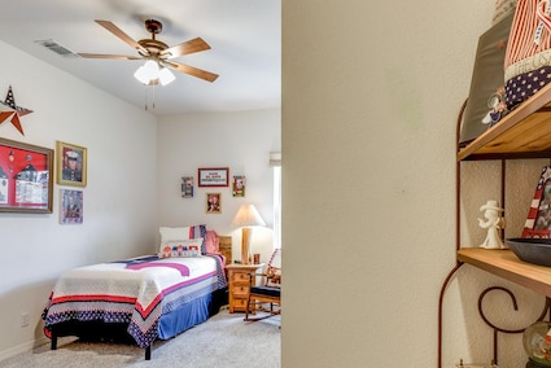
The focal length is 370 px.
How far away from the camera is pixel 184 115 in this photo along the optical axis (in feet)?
18.3

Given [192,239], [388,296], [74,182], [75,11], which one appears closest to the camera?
[388,296]

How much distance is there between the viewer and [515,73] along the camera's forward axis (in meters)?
0.64

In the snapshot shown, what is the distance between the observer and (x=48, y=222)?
146 inches

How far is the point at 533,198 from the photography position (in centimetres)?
91

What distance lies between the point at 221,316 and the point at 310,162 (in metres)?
3.80

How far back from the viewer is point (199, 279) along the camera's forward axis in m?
3.98

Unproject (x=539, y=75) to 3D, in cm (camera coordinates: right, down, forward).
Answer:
(42, -17, 59)

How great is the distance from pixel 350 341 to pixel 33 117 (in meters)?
3.78

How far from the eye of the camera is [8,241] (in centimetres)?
326

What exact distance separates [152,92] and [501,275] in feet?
15.2

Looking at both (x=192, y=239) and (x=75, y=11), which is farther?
(x=192, y=239)

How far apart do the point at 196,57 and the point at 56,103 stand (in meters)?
1.55

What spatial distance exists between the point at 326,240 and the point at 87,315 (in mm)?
3005

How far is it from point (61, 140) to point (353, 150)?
379cm

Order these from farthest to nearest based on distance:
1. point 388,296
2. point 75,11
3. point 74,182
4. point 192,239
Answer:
point 192,239
point 74,182
point 75,11
point 388,296

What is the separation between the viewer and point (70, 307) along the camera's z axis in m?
3.22

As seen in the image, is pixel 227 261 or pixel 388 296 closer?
pixel 388 296

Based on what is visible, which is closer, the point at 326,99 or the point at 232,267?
the point at 326,99

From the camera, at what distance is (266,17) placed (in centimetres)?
290

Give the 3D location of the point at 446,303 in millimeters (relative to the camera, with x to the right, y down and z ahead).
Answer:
(461, 325, 955)

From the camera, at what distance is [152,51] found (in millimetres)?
2974

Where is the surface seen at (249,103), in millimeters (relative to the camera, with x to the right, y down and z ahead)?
(-342, -1057, 5033)
